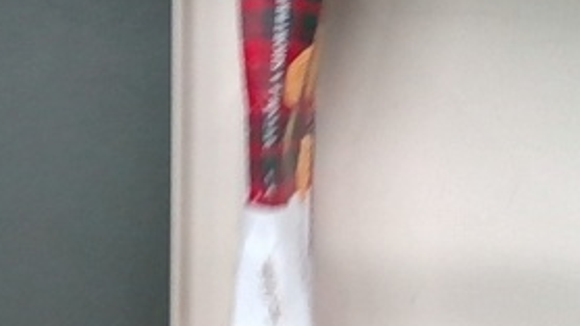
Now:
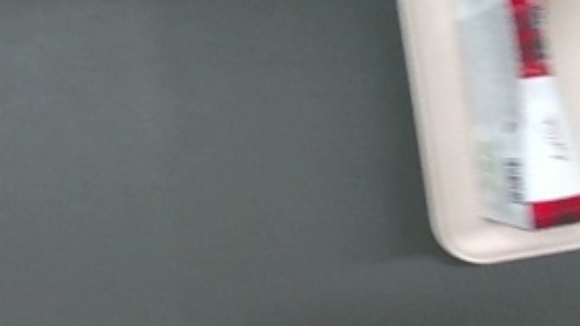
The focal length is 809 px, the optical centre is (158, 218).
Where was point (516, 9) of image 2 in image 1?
[252, 110]
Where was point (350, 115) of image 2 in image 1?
[93, 188]
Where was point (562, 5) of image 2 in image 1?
[371, 101]
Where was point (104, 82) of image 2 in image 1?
out of view
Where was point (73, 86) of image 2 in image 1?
out of view
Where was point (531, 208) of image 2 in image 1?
out of view
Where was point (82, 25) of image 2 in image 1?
out of view
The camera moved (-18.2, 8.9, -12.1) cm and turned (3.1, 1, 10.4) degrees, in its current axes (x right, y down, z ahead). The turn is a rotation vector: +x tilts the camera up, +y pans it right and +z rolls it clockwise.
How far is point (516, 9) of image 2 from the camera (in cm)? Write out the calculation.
In image 1: (252, 110)
Lens distortion: small
Without the rotation = (252, 110) rotated by (-3.1, -1, -10.4) degrees = (220, 140)
Disparity in x = 220 - 516 = -296 px
Pixels from centre = 220 - 158 = 62 px
Depth = (focal length * move right - pixels from centre * move ahead) / disparity = (809 * (-18.2) - 62 * (-12.1)) / (-296) = (-14723.8 - (-750.2)) / (-296) = -13973.6 / (-296) = 47.2 cm
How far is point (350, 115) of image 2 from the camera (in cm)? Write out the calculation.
In image 1: (93, 188)
Lens distortion: small
Without the rotation = (93, 188) rotated by (-3.1, -1, -10.4) degrees = (78, 245)
Disparity in x = 78 - 350 = -272 px
Pixels from centre = 78 - 158 = -80 px
Depth = (focal length * move right - pixels from centre * move ahead) / disparity = (809 * (-18.2) - (-80) * (-12.1)) / (-272) = (-14723.8 - 968) / (-272) = -15691.8 / (-272) = 57.7 cm
